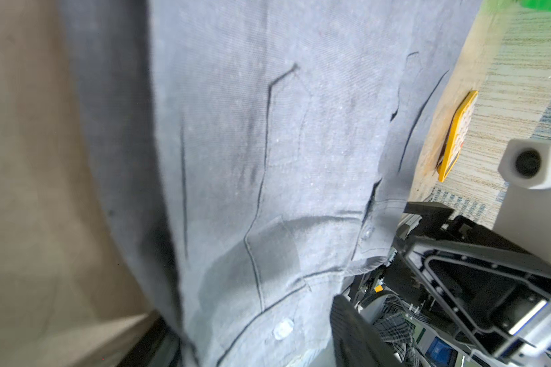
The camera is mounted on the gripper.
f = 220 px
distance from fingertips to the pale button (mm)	41
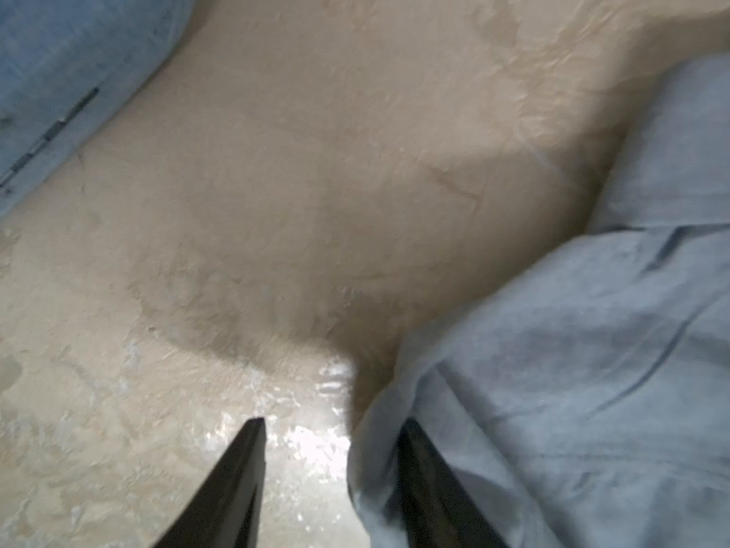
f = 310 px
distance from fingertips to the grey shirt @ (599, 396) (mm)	90
